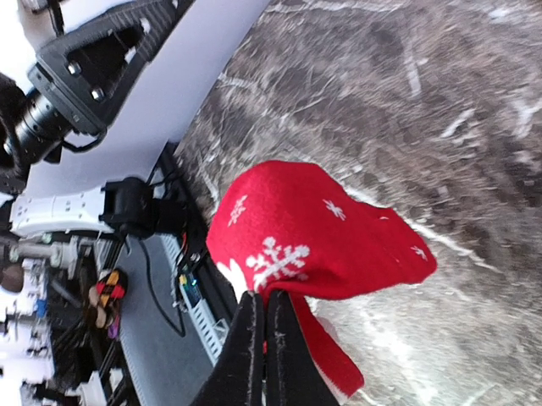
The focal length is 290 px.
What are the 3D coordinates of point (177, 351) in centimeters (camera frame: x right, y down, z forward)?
(-15.4, 26.8, 46.5)

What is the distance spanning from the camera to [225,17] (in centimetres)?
48.0

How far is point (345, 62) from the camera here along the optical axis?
323mm

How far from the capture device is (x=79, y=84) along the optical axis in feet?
0.437

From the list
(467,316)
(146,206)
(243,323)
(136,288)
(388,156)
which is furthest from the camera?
(136,288)

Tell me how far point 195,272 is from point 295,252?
410mm

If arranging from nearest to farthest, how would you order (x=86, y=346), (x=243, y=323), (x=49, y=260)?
(x=243, y=323), (x=49, y=260), (x=86, y=346)

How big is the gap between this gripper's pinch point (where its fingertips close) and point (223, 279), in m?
0.347

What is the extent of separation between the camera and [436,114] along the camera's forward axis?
0.776 feet

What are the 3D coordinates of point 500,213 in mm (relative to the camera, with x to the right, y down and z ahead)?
(197, 8, 185)

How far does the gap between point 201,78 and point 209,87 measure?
0.030 metres

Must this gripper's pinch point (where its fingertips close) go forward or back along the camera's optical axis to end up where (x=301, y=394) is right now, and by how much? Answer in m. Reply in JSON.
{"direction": "back", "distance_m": 0.039}

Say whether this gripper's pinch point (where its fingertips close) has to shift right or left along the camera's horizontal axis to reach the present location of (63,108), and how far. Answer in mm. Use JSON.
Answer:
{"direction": "left", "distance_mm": 123}

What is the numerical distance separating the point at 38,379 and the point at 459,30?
11.678ft

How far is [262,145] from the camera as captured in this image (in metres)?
0.401

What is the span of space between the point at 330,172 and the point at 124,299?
0.633 metres

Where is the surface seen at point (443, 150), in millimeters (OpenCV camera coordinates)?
(166, -49, 229)

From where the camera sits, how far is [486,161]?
0.199m

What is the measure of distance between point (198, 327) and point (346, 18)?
20.21 inches

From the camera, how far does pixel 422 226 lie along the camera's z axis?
23.5 cm

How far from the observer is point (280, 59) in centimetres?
40.7

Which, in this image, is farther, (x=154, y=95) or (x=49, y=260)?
(x=49, y=260)

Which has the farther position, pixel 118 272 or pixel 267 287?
pixel 118 272

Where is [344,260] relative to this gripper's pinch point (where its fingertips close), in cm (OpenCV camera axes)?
(2.5, -1.2, 0.9)

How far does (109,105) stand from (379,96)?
0.263 meters

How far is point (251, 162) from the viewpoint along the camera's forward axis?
1.351 feet

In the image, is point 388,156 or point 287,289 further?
point 388,156
